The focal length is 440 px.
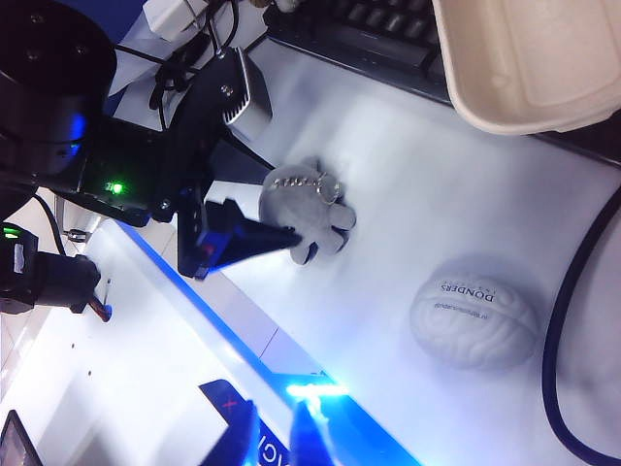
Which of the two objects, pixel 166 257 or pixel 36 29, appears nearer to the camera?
pixel 36 29

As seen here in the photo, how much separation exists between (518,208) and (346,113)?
167 mm

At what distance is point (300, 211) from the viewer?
0.354 m

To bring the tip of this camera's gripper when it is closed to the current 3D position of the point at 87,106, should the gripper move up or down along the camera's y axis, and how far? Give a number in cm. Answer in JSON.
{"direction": "up", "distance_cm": 10.0}

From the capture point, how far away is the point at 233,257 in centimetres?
31.0

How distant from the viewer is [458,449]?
0.942 feet

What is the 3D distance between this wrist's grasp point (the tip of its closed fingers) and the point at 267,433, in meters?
0.298

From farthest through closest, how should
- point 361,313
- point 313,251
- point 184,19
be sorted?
point 184,19 > point 313,251 > point 361,313

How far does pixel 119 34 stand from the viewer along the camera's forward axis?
55.2cm

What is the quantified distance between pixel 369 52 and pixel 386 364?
9.39 inches

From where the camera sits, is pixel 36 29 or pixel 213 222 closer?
pixel 36 29

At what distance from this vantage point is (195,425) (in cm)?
41.1

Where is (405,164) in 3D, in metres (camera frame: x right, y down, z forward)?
(0.070, -0.053, 0.346)

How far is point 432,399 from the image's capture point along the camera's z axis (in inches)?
11.89

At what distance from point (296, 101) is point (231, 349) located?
24.1cm

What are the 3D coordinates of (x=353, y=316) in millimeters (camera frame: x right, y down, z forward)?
(29, 67, 346)

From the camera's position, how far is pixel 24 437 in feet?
1.456

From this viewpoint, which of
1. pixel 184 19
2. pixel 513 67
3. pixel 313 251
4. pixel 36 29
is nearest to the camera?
pixel 36 29

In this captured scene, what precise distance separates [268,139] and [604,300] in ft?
1.003

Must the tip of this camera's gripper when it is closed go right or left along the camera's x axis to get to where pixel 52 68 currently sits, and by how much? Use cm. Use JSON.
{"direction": "left", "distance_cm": 11.3}

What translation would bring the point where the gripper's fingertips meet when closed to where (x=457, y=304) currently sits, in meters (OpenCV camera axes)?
(0.092, 0.005, 0.163)

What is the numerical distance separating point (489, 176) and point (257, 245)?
0.560 feet

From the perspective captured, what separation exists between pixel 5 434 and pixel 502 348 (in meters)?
0.491

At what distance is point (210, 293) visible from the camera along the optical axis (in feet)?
1.446

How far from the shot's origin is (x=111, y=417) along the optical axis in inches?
18.96

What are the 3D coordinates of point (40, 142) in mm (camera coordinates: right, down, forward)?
(-140, -45, 225)
